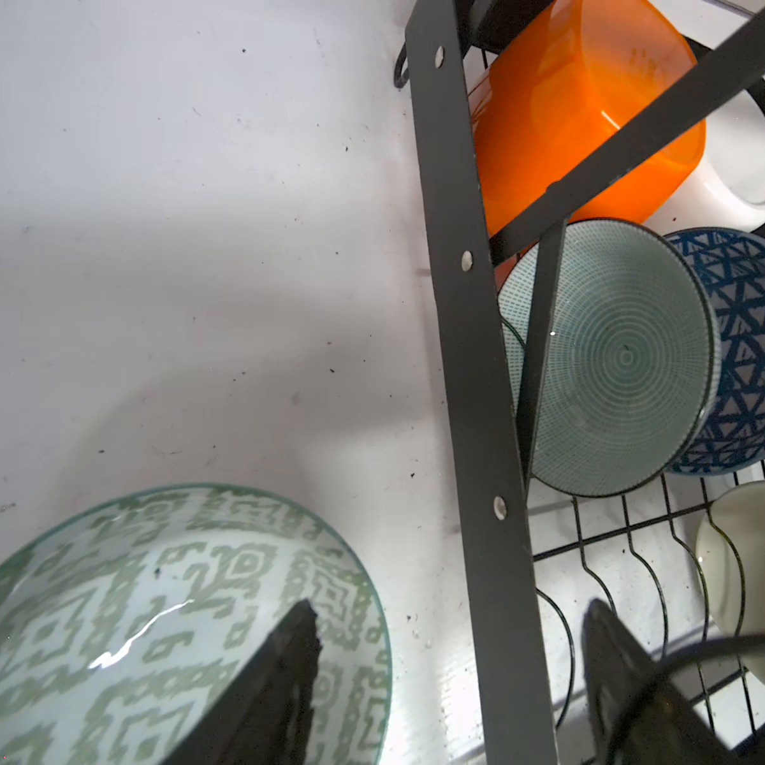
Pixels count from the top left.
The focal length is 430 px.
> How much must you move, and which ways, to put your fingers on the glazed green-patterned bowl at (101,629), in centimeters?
11.2 cm to the left / 4.6 cm down / 3.1 cm forward.
